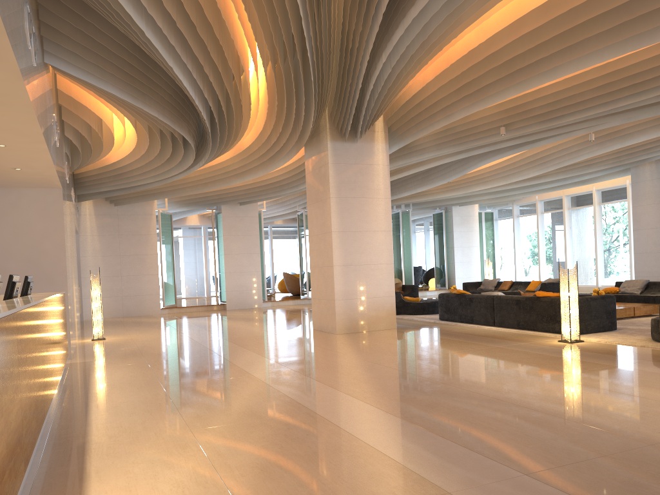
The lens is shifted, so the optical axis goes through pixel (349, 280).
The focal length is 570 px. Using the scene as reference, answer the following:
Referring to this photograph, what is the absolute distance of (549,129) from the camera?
10635 millimetres

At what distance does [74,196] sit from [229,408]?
1096 centimetres

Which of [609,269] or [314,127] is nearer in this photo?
[314,127]

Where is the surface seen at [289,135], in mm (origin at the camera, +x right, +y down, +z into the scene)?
(-1174, -2843, 11170)

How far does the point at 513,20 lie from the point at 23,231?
7.30 metres

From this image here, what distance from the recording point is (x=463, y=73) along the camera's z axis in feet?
26.9

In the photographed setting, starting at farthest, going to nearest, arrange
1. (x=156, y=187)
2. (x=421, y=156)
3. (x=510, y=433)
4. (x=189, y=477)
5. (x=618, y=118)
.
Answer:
(x=156, y=187) → (x=421, y=156) → (x=618, y=118) → (x=510, y=433) → (x=189, y=477)

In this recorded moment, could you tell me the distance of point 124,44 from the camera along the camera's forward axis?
673cm

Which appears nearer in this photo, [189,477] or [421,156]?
[189,477]

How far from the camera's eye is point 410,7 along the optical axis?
5351 millimetres

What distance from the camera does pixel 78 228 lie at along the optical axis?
55.3ft

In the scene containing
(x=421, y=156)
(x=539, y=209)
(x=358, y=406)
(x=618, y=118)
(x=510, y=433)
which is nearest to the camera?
(x=510, y=433)

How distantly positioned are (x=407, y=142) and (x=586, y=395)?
6975 mm

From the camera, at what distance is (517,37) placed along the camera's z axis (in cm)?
678

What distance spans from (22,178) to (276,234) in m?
20.1

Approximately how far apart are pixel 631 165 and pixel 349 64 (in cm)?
1023

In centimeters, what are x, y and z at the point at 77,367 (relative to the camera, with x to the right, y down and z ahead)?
(-374, 120, 784)

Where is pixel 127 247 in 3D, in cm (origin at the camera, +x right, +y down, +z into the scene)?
(-709, -104, 1820)

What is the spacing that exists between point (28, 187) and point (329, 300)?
5.21 m

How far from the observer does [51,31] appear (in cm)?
586

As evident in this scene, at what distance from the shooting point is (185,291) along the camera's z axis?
2612 cm

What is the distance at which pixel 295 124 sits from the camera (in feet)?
34.3

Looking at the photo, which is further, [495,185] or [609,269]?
[609,269]
